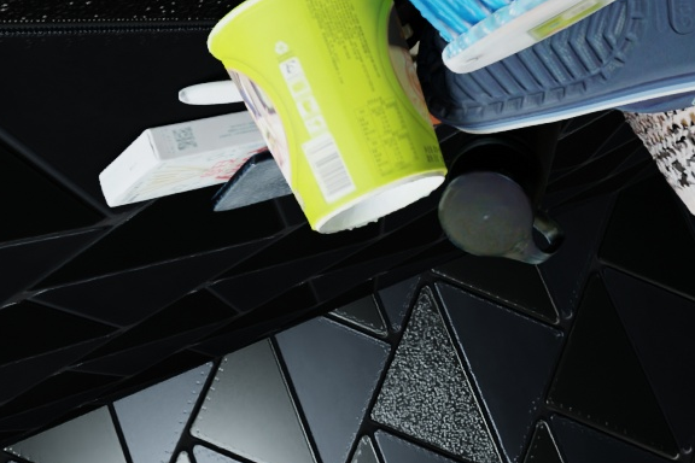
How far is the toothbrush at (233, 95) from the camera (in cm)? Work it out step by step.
Edges: (176, 97), (418, 82)
Real size across the line of sight ≈ 15.0 cm
Apparent size = √((418 - 176)² + (97 - 82)²) = 242 px
Focal length ≈ 1110 px
Depth = focal length · real size / apparent size = 1110 · 15.0 / 242 = 68.8 cm
